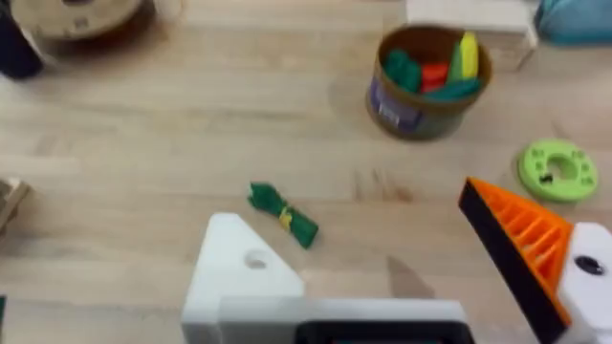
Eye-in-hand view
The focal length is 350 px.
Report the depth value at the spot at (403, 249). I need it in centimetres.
Approximately 41.3 cm.

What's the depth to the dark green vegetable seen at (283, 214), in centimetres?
Approximately 40.7 cm.

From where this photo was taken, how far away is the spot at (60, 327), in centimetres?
Approximately 37.6 cm.

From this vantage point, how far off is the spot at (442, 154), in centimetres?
Approximately 47.1 cm.

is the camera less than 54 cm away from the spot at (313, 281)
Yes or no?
Yes.

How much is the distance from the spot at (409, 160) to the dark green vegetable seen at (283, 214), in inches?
Approximately 7.4 in.

